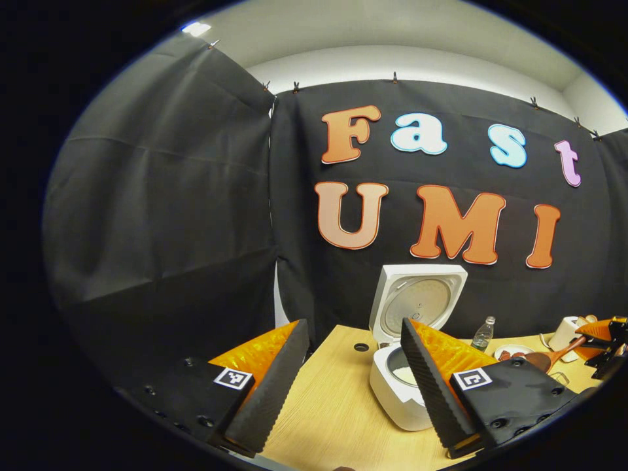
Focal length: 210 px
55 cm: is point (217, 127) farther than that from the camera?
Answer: yep
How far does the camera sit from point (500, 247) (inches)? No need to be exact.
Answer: 22 in
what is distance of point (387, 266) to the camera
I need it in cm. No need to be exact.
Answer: 42 cm
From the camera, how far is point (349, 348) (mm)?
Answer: 668 mm
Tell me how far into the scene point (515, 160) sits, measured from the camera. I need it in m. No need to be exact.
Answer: 0.50 m
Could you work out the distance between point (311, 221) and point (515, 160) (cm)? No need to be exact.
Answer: 100 cm
